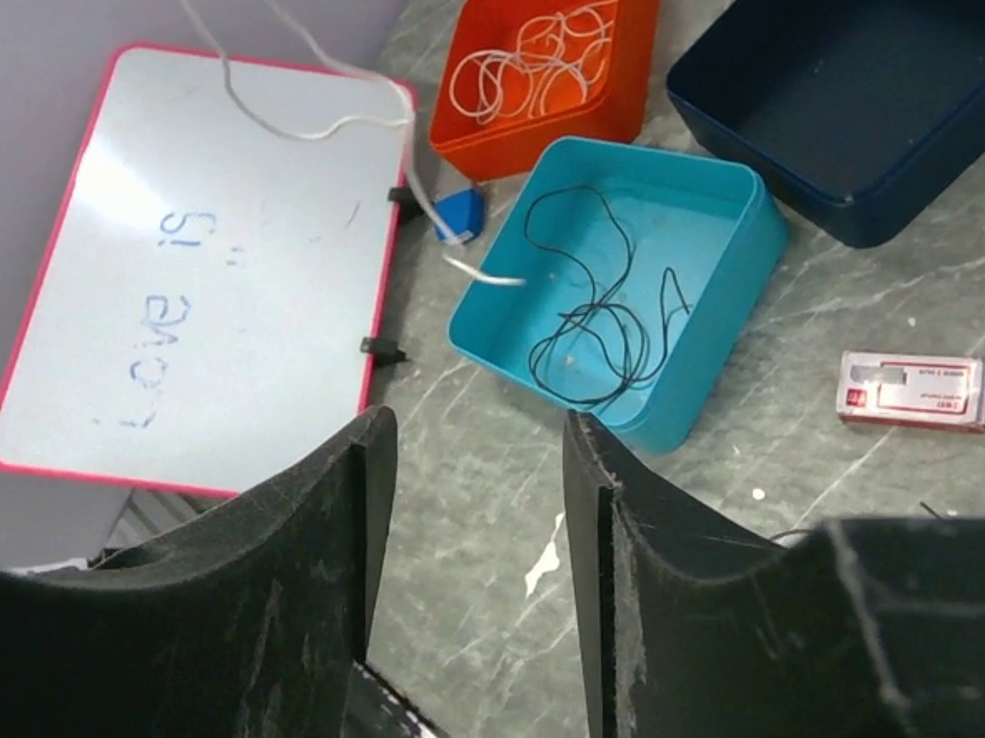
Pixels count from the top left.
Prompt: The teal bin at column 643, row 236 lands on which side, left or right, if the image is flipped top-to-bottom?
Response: Right

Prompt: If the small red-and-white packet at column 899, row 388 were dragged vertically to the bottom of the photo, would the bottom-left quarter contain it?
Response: No

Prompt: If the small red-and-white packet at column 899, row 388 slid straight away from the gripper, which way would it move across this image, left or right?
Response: Right

